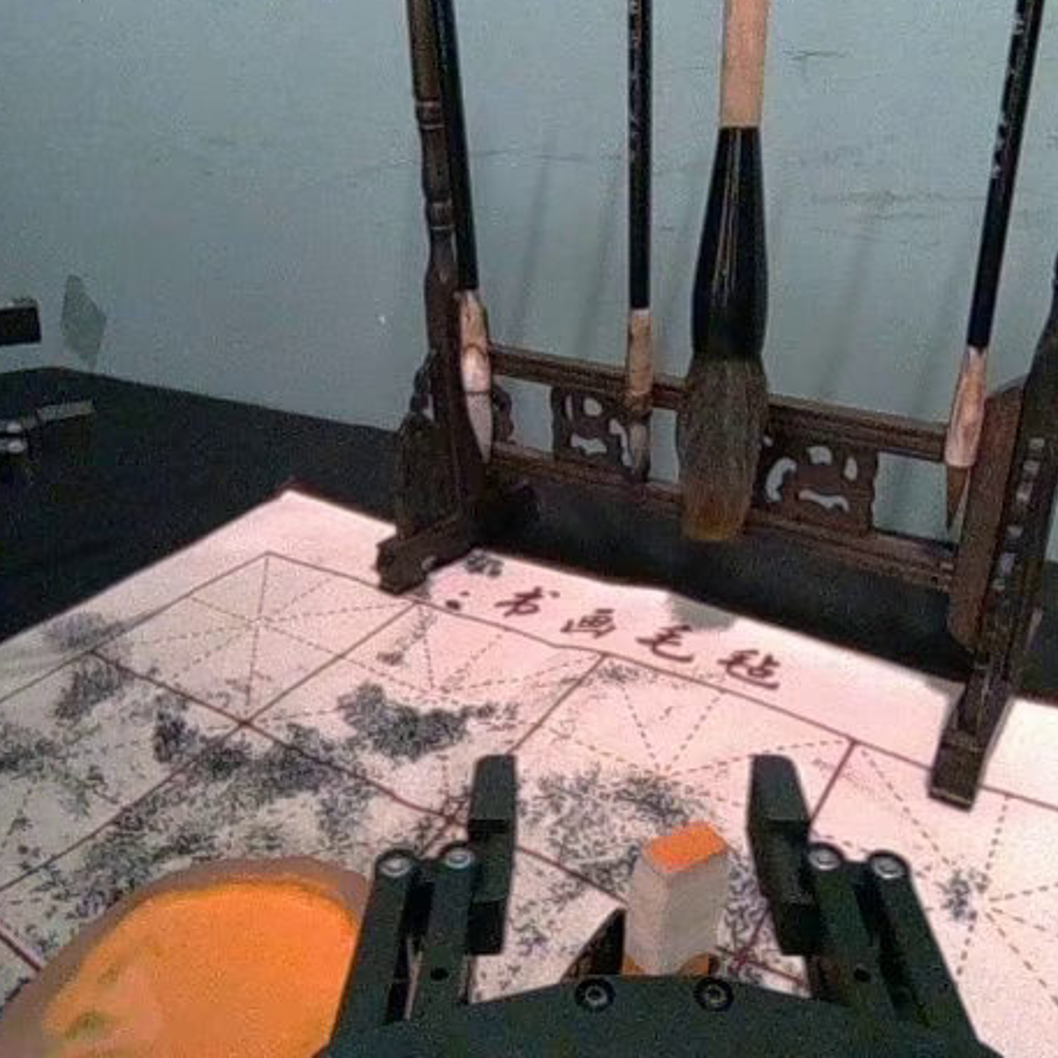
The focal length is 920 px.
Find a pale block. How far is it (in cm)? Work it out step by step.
Position in the image: (681, 897)
Edges: (627, 894), (724, 902)
Size in the image = sqrt((724 - 627)^2 + (902 - 894)^2) = 97 px
Physical size ≈ 2.0 cm
Depth = focal length * physical size / size in the image = 920 * 2.0 / 97 = 19.0 cm
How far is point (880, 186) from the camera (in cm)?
40.6
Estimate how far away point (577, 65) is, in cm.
45.5
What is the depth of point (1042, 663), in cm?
35.2
